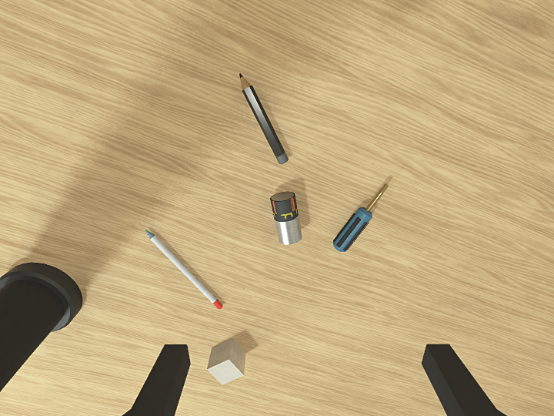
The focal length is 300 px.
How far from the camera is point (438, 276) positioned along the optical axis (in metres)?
0.362

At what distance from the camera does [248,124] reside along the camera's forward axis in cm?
28.8

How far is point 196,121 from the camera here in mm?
286

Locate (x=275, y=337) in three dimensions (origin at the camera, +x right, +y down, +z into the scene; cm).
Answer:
(-0.3, 17.2, 39.7)

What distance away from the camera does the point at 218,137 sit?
0.292m

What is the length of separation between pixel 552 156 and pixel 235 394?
0.493 m

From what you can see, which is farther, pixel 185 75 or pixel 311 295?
pixel 311 295

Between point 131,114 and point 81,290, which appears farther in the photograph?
point 81,290

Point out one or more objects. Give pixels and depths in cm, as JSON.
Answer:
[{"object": "battery", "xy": [286, 217], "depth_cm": 29.9}, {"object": "cube", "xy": [227, 361], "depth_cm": 36.7}, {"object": "pencil", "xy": [263, 120], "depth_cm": 27.7}, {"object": "pen", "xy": [184, 270], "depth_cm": 34.5}, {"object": "screwdriver", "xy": [356, 224], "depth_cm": 31.3}]

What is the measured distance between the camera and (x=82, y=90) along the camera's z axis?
274 mm

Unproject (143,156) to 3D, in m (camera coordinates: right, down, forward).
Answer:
(-0.134, -0.052, 0.299)

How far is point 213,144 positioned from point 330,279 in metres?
0.207

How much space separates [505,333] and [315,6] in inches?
18.12

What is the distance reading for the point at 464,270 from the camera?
0.359m

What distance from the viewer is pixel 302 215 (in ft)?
1.073

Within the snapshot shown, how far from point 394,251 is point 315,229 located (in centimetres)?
9.8

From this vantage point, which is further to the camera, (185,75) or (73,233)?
(73,233)

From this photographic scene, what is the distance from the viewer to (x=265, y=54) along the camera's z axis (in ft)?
0.867
